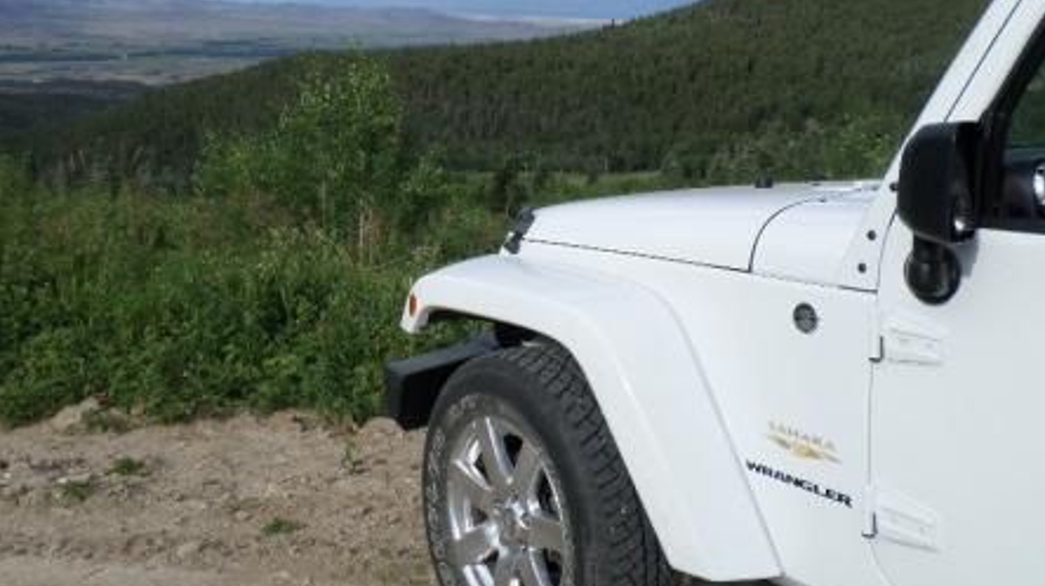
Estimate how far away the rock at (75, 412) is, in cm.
544.1
